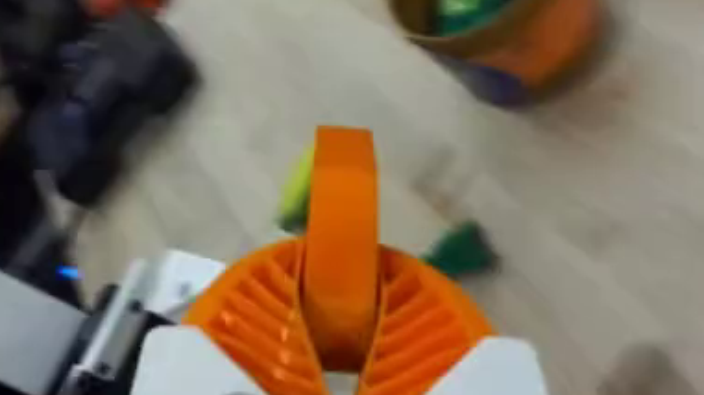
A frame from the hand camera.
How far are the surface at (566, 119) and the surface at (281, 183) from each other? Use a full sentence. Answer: In the real scene, the surface at (566, 119) and the surface at (281, 183) are separated by 27.4cm, point to point.
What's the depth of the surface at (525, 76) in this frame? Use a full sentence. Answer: The camera depth at the surface at (525, 76) is 51.5cm.
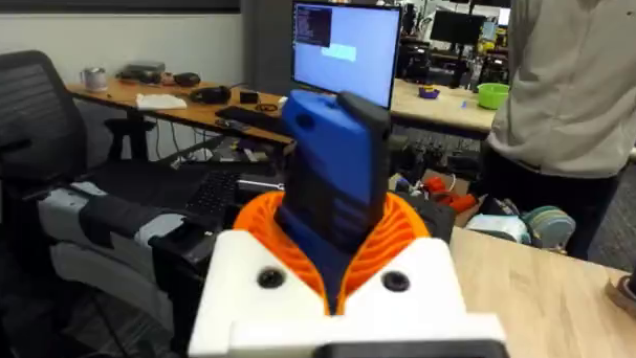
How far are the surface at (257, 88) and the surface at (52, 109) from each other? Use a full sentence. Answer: In the real scene, the surface at (257, 88) and the surface at (52, 109) are separated by 189.9cm, point to point.
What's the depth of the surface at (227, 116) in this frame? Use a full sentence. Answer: The camera depth at the surface at (227, 116) is 166.2cm.
